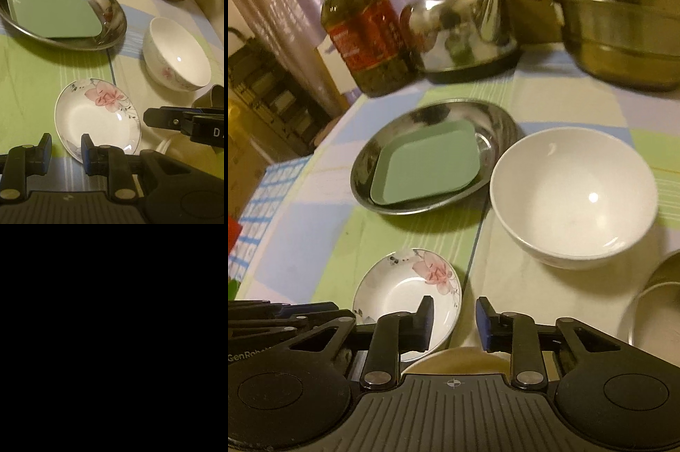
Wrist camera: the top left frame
Input: How far apart are the small floral white ceramic saucer near (96, 118) and the green square plate near (55, 11) in real space, point to point, in centimetres?
Output: 17.2 cm
Input: Measure how much further back the point at (114, 74) is relative to the small floral white ceramic saucer near (96, 118). (Unit: centimetres)
Output: 4.2 cm
Input: Can you tell me which is farther away, the point at (212, 12) or the point at (119, 90)?
Output: The point at (212, 12)
Input: How far does the camera sit from the green square plate near (55, 11), in centimetres?
Output: 25.8 cm
Input: What distance is the point at (20, 94) from the camera at, in centimetres?
Output: 18.9 cm
Input: What's the distance from my viewpoint to the point at (49, 3), in centimetres?
Output: 26.0 cm
Input: What's the depth of the point at (179, 56) in this frame, in centimetres?
Output: 30.5 cm
Input: If I'm looking through this camera, how far away is the point at (71, 55), in centimetres?
Output: 24.4 cm
